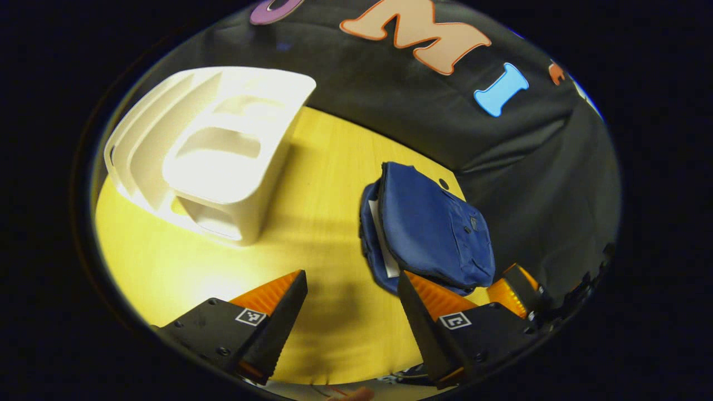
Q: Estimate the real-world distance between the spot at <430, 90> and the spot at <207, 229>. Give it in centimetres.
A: ~65.6 cm
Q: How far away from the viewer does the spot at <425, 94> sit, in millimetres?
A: ~419 mm
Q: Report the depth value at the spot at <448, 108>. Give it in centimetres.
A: ~43.2 cm
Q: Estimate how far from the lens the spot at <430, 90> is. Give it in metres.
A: ~0.401 m
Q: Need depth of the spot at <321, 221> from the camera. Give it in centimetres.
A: ~31.0 cm
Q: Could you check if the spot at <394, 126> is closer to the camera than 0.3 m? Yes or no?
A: no
